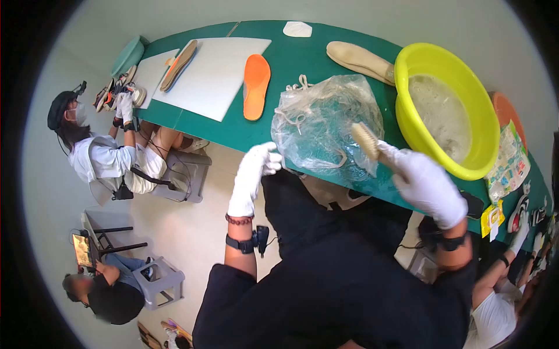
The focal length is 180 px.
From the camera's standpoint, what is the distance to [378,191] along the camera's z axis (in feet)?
1.440

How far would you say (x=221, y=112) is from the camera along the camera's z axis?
529mm

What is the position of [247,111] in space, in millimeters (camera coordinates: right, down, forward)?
(-137, -180, 495)

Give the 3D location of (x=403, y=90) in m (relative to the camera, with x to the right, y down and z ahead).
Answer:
(0.233, -0.175, 0.296)

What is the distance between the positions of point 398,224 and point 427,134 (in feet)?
1.259

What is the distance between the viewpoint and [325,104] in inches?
19.02

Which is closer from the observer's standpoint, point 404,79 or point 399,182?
point 399,182

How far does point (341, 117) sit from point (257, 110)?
0.791 ft

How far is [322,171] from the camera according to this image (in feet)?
1.526

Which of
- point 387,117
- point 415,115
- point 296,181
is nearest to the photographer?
point 415,115

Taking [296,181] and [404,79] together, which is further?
[296,181]

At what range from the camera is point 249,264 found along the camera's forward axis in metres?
0.382

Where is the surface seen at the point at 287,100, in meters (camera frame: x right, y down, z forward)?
(-0.017, -0.199, 0.468)

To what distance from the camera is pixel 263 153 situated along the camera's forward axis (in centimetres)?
38.0

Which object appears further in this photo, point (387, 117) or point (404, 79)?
point (387, 117)

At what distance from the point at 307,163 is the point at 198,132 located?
14.99 inches

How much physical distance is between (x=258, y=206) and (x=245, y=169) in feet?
1.089

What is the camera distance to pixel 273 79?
517 mm

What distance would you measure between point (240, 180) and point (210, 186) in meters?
1.092

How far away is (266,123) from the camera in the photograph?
502 mm

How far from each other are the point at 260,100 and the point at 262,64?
0.140 m

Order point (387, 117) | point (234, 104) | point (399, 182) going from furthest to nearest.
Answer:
1. point (234, 104)
2. point (387, 117)
3. point (399, 182)

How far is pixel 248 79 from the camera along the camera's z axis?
510mm
